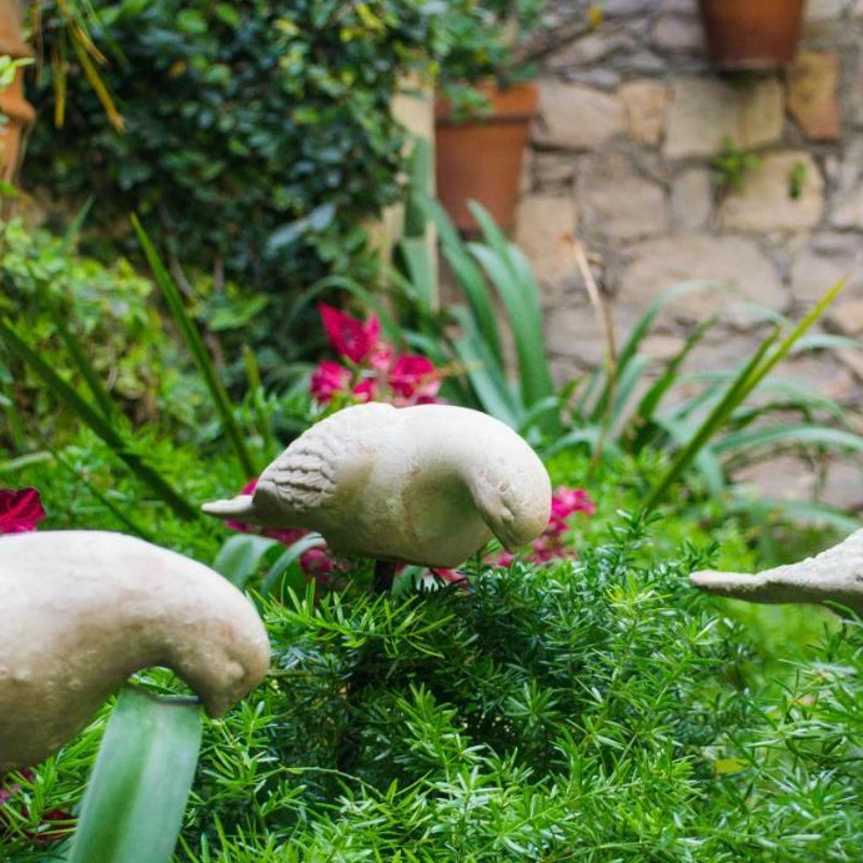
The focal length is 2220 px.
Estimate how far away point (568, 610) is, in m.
1.381
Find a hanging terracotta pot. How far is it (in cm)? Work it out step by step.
Location: (483, 155)
Edges: (458, 229), (507, 88)
Apparent size = √((507 - 458)² + (229 - 88)²) = 149 px
Physical size ≈ 21.5 cm
Depth = focal length · physical size / apparent size = 2220 · 21.5 / 149 = 320.3 cm
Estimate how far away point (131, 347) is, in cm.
233.9
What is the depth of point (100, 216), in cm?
277.0
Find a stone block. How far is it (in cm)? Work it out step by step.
Location: (705, 265)
Edges: (620, 276), (783, 284)
Apparent size = √((783 - 620)² + (284 - 276)²) = 163 px
Physical size ≈ 24.3 cm
Depth = focal length · physical size / apparent size = 2220 · 24.3 / 163 = 331.0 cm
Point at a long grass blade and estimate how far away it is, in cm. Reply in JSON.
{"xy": [124, 816], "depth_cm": 118.6}
